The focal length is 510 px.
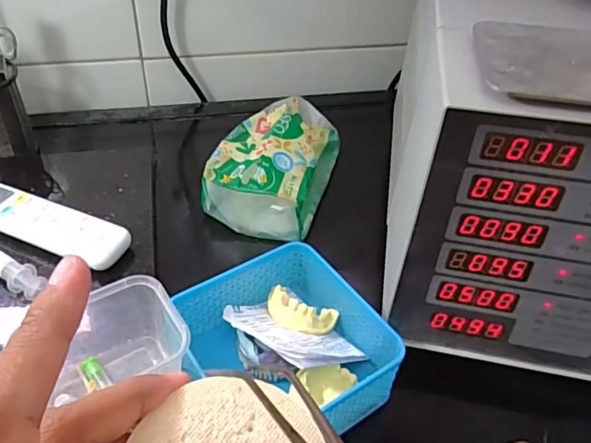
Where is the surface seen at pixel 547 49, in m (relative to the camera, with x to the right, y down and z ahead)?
(0.150, -0.104, 0.314)

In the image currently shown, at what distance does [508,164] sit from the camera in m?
0.313

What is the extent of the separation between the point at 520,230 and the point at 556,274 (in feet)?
0.140

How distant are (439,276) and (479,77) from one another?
0.139m

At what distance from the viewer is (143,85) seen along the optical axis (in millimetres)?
684

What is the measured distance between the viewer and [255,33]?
2.474ft

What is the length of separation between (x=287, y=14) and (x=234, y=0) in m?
0.080

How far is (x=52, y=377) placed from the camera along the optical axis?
0.404 feet

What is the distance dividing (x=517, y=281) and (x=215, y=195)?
0.275 meters

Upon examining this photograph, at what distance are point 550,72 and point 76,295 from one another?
275 mm

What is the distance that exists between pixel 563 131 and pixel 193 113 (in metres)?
0.490

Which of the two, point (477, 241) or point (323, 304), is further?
point (323, 304)

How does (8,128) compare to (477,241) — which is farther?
(8,128)

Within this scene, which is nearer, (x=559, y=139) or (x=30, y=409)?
(x=30, y=409)

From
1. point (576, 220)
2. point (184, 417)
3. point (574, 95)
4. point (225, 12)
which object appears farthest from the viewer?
point (225, 12)

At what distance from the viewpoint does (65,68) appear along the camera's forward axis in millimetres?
634

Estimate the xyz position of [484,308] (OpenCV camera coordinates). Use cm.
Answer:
(13.3, 6.2, 37.1)

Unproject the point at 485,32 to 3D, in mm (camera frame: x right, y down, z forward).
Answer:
(121, -122, 334)

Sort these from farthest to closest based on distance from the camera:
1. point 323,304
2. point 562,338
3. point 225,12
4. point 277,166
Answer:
point 225,12 > point 277,166 > point 323,304 > point 562,338

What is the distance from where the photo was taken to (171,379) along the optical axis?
178 mm

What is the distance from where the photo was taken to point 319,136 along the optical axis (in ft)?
2.027

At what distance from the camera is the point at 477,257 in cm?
35.1

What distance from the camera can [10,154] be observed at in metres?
0.571
